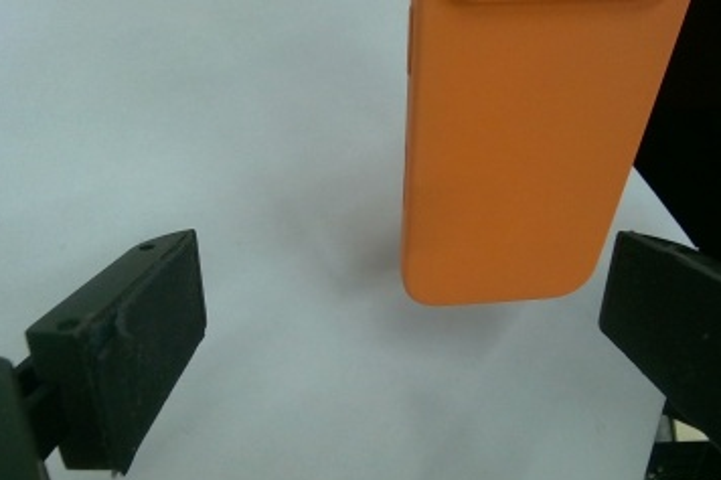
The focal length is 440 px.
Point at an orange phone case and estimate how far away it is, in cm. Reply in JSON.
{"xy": [537, 71], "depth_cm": 12.2}
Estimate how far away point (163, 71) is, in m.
0.195
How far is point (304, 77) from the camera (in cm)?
23.9
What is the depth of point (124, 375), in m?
0.067
